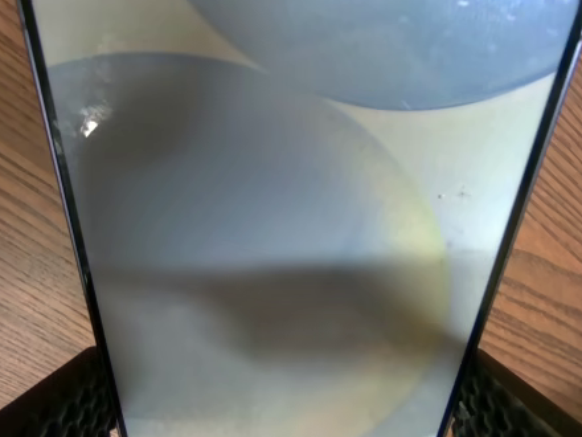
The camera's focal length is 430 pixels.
**Checking: how far is the surface at (212, 191) from my camera right now? (in mm)**
65

**Checking: how far is the surface at (99, 262) from my camera right now? (in mm)**
70

**Checking: how far is the surface at (352, 235) from my camera right now? (in mm)**
69

**Checking: how far is the surface at (148, 280) from my camera right now? (in mm)**
72

**Checking: how far is the surface at (101, 240) from my camera right now? (in mm)**
68

**Checking: how far is the surface at (122, 319) from my camera right now? (in mm)**
75

**what depth is the surface at (520, 291) at
(in mm)**
247

